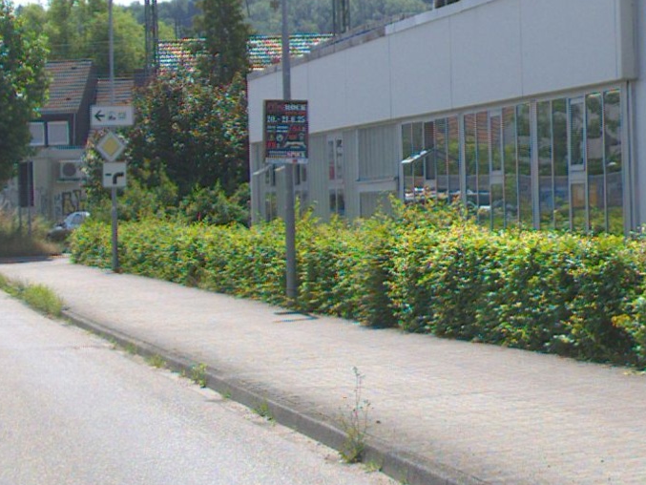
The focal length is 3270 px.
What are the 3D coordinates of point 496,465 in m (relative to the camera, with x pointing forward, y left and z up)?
(17.78, -0.95, -1.21)

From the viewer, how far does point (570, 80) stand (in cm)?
4207

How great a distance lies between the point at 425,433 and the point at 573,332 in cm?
858

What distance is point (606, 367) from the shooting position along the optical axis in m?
25.8

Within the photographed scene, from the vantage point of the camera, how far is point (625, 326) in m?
26.7

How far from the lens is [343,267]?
43.9m

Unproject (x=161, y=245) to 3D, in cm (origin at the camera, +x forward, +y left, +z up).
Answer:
(7364, 363, -7)

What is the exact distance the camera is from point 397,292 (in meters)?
37.1

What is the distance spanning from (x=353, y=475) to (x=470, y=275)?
1462 centimetres

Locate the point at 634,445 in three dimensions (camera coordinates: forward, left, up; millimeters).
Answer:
(18599, -1776, -1150)

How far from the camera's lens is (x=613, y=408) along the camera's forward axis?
21.4 metres

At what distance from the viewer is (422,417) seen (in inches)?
856

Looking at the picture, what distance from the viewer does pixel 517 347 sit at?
29727 mm

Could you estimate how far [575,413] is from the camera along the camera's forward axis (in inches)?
835

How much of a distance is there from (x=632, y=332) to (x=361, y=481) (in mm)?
8215
